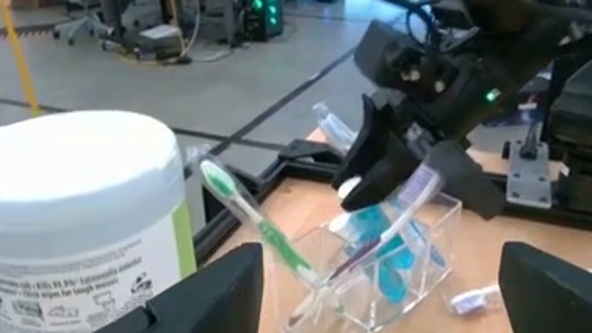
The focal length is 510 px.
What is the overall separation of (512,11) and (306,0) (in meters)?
6.173

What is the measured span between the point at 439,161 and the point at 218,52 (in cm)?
438.8

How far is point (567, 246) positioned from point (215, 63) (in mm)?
3925

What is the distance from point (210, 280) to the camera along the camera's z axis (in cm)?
8.6

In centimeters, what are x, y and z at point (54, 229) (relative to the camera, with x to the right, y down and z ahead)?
(-10.0, 2.6, 21.8)

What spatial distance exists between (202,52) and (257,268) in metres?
4.603

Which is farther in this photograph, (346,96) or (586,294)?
(346,96)

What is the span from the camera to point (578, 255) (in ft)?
1.652

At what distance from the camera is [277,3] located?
4784 millimetres

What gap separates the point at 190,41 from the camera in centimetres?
456.1

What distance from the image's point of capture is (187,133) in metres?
2.927

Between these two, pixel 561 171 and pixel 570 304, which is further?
pixel 561 171

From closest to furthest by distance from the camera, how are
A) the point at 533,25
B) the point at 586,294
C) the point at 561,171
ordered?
1. the point at 586,294
2. the point at 533,25
3. the point at 561,171

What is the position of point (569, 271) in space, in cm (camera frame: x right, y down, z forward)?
(4.8, 1.8, 8.5)

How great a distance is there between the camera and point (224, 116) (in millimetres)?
3134

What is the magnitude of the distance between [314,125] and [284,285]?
99.70 inches

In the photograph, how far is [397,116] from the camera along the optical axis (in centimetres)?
37.4

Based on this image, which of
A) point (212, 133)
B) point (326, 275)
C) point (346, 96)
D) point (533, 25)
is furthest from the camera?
point (346, 96)

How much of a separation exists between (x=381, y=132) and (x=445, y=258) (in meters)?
0.175

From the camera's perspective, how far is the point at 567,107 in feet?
1.682

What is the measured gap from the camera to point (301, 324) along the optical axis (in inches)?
17.07

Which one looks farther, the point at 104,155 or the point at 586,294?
the point at 104,155

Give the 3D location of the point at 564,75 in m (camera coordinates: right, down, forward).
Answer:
(0.306, -0.104, 0.556)
